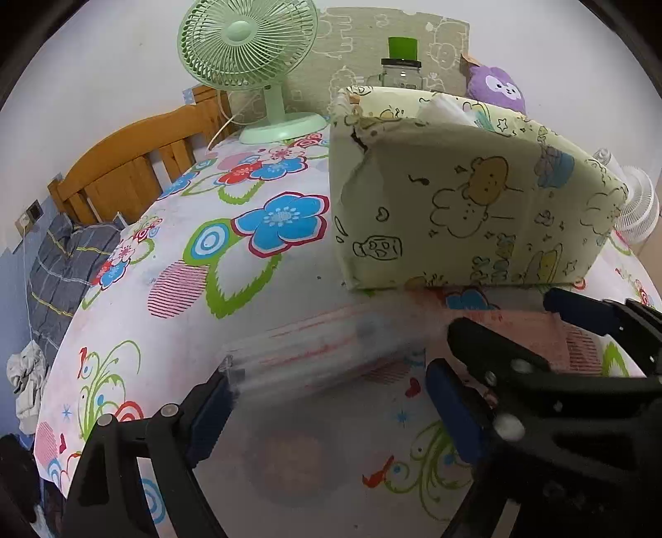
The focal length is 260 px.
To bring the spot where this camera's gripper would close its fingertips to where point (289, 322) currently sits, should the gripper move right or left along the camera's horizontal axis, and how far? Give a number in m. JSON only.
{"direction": "left", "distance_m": 0.025}

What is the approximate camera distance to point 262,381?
0.397ft

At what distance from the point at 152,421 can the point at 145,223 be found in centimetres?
27.9

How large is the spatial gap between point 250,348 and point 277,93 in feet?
1.502

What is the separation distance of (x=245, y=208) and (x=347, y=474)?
0.232 m

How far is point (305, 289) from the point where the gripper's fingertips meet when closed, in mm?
48

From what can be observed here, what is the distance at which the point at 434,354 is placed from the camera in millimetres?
122

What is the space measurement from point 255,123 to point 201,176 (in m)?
0.205

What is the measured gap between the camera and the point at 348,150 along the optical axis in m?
0.080

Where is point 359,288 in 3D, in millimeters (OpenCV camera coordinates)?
(15, -1, 150)

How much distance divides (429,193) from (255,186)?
22.5 cm

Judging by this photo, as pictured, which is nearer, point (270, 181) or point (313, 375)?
point (313, 375)

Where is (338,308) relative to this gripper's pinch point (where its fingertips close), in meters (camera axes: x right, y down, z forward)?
(0.003, -0.024, 0.017)

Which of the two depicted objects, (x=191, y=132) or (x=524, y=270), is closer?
(x=524, y=270)

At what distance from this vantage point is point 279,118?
0.396 meters

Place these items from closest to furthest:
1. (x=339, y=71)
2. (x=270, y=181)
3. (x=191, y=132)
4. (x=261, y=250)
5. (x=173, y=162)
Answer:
(x=261, y=250)
(x=270, y=181)
(x=339, y=71)
(x=191, y=132)
(x=173, y=162)

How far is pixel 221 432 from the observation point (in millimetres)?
103

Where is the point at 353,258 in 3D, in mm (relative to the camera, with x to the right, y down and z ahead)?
(10, -16, 129)

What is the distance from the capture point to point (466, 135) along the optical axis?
0.072 meters

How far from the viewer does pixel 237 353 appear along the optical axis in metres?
0.132

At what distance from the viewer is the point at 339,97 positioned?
0.410ft

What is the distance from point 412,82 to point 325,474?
1.698 feet

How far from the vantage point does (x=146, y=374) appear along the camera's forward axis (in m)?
0.123

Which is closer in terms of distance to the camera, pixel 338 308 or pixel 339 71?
pixel 338 308

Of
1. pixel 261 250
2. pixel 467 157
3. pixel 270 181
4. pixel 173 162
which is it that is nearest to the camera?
pixel 467 157

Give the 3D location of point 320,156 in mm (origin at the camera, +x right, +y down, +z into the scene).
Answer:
(-17, -176, 305)

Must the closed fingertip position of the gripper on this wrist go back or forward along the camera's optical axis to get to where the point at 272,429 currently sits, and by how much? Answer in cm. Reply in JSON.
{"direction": "back", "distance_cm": 2.6}
